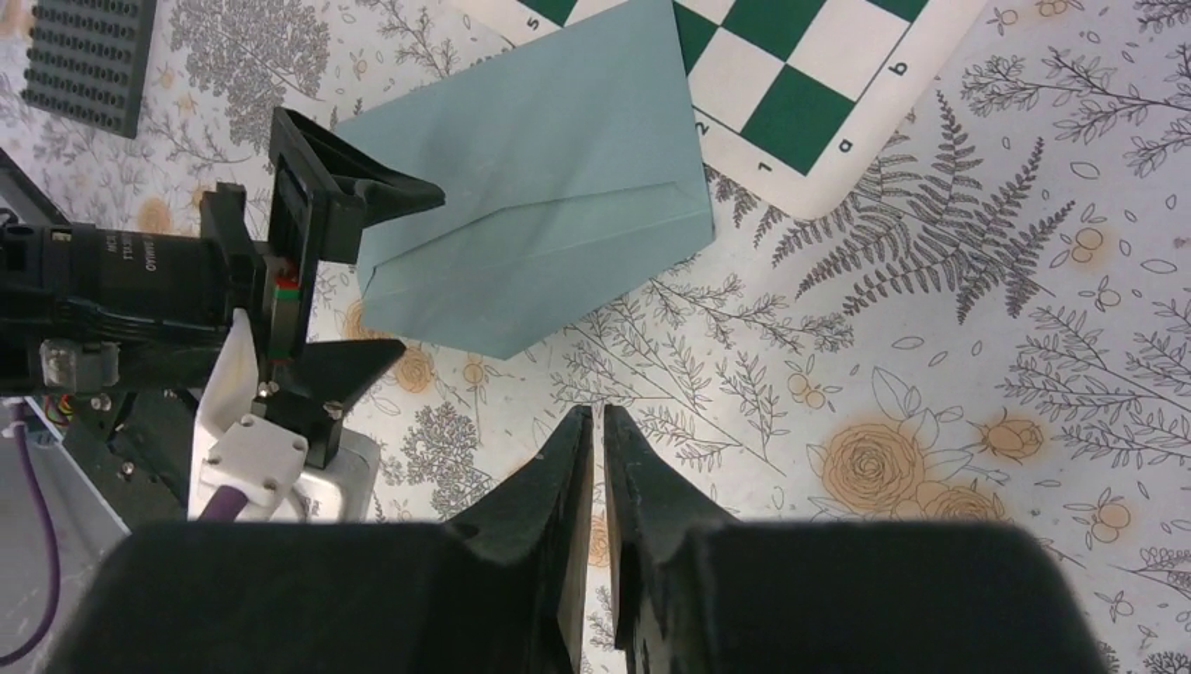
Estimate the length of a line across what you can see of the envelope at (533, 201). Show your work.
Actual size ≈ 15.1 cm
Endpoints: (476, 65), (581, 315)
Size in the image = sqrt((581 - 476)^2 + (315 - 65)^2) = 271 px
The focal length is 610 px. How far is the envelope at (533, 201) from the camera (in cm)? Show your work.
Distance from the camera = focal length * actual size / size in the image = 610 * 15.1 / 271 = 34.0 cm
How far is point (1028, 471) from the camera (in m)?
0.246
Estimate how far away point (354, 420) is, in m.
0.379
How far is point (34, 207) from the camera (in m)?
0.500
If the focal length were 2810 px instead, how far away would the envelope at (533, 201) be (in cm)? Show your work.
Distance from the camera = focal length * actual size / size in the image = 2810 * 15.1 / 271 = 156.6 cm
